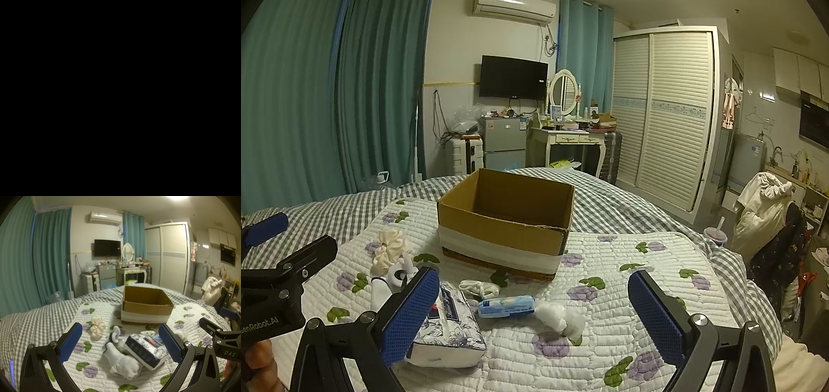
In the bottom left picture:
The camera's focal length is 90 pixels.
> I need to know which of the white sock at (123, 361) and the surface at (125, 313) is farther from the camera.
The surface at (125, 313)
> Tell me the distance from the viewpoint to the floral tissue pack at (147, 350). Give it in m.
0.18 m
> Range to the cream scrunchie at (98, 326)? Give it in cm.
33 cm
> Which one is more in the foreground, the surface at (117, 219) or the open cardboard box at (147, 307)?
The open cardboard box at (147, 307)
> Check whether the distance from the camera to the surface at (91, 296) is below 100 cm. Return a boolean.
True
